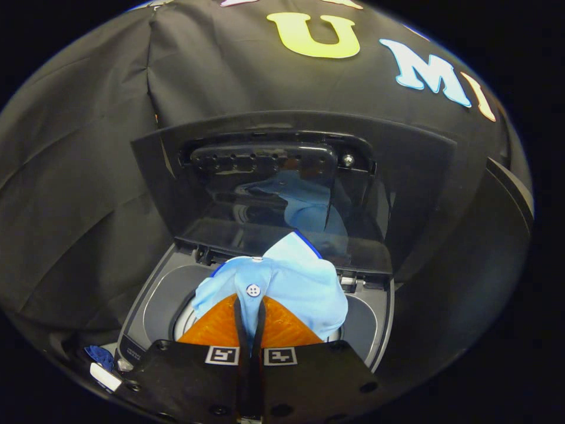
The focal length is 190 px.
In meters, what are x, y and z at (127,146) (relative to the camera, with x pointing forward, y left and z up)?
(0.441, 0.491, 0.259)

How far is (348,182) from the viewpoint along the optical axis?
173 millimetres

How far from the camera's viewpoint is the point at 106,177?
40.9 cm

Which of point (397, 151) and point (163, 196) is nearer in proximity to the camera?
point (397, 151)

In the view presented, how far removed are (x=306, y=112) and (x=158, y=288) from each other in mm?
340

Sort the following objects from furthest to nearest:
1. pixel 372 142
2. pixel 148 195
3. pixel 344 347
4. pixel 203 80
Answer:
pixel 148 195, pixel 203 80, pixel 372 142, pixel 344 347

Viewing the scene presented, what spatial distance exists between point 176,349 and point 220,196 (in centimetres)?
19.3

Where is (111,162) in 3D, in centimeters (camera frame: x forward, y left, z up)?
(41.0, 53.0, 19.5)

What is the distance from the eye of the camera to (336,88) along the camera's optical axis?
19.52 inches

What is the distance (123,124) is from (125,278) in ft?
2.204

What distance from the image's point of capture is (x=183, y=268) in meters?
0.289

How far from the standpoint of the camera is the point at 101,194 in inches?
16.08

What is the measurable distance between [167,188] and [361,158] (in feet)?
0.770

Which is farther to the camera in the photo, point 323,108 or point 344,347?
point 323,108

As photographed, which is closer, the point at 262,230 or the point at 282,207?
the point at 282,207

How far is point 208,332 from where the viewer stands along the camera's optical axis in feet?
0.251

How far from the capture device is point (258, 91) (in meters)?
0.520

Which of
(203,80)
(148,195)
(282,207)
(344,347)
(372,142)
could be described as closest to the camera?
(344,347)

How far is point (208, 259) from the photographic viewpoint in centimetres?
29.3

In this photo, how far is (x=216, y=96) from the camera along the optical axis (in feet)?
1.683

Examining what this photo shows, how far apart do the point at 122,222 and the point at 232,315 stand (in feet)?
2.171

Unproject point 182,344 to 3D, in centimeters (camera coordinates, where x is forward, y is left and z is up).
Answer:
(5.6, 4.1, -6.7)

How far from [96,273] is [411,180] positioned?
887 millimetres
